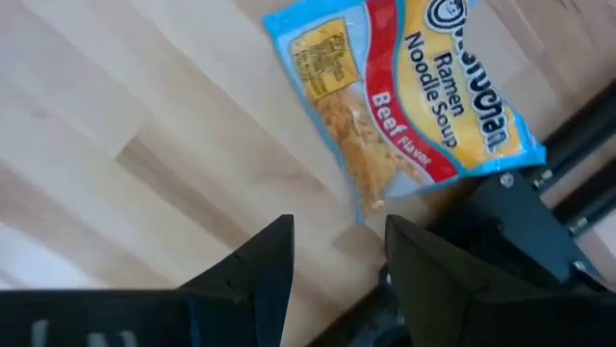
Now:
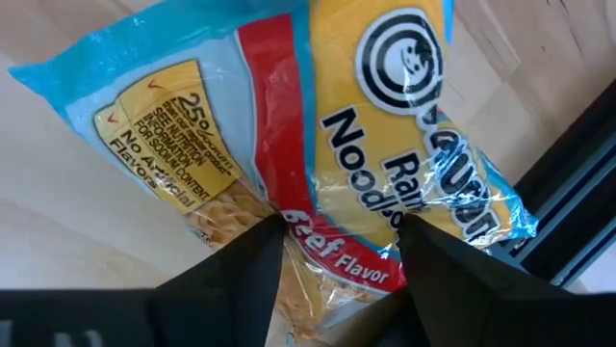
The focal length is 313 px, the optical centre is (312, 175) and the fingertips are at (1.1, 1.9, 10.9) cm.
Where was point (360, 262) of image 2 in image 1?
[413, 144]
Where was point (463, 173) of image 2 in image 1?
[485, 81]
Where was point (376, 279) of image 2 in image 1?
[423, 159]
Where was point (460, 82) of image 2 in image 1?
[498, 57]
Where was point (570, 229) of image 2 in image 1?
[579, 177]
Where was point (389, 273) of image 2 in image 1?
[432, 159]
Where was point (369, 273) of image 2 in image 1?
[418, 153]
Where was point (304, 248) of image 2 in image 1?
[381, 127]
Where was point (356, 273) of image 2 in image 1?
[410, 150]
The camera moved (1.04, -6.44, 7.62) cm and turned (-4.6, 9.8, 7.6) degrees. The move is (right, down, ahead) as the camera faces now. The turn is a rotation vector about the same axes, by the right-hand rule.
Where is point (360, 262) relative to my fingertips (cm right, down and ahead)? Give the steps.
Match in image 1: (413, 144)
Lens distortion: small
Without the rotation = (413, 144) rotated by (4.6, -9.8, -7.6) degrees = (351, 111)
Shift in y = 111 - 262 = -151 px
Pixels from centre = 111 - 175 = -64 px
Depth = (focal length · move down - pixels from centre · move ahead) / shift = (313 · (-6.44) - (-64) · 7.62) / (-151) = (-2015.72 - (-487.68)) / (-151) = -1528.04 / (-151) = 10.1 cm
Right of the camera = (x - centre x) · depth / focal length = (360 - 312) · 10.1 / 313 = 1.5 cm
Down from the camera = (y - centre y) · depth / focal length = (262 - 175) · 10.1 / 313 = 2.8 cm
Offset = (right, down, depth) - fingertips = (1.5, 2.8, 10.1) - (1.1, 1.9, 10.9) = (0.4, 0.9, -0.8) cm
Is that point where the fingertips would close? yes
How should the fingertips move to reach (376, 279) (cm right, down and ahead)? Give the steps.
Match in image 1: (423, 159)
Lens distortion: small
Without the rotation = (423, 159) rotated by (4.6, -9.8, -7.6) degrees = (362, 124)
Shift in y = 124 - 279 = -155 px
Pixels from centre = 124 - 175 = -51 px
Depth = (focal length · move down - pixels from centre · move ahead) / shift = (313 · (-6.44) - (-51) · 7.62) / (-155) = (-2015.72 - (-388.62)) / (-155) = -1627.1 / (-155) = 10.5 cm
Right of the camera = (x - centre x) · depth / focal length = (376 - 312) · 10.5 / 313 = 2.1 cm
Down from the camera = (y - centre y) · depth / focal length = (279 - 175) · 10.5 / 313 = 3.5 cm
Offset = (right, down, depth) - fingertips = (2.1, 3.5, 10.5) - (1.1, 1.9, 10.9) = (1.0, 1.6, -0.4) cm
Is that point where the fingertips would close? maybe
